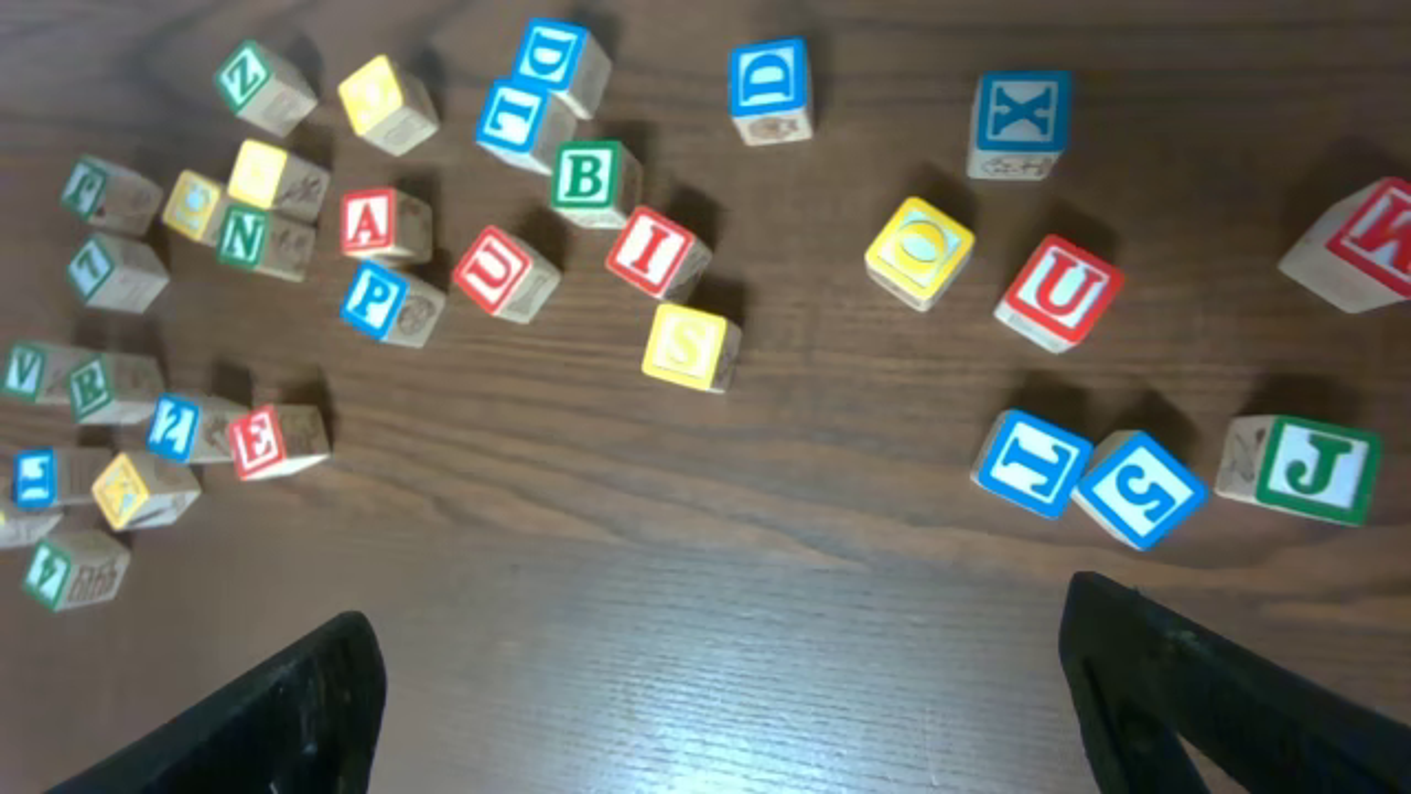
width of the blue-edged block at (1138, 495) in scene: 3.4cm
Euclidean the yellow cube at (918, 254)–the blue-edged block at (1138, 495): 11.3cm
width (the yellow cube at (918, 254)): 3.2cm
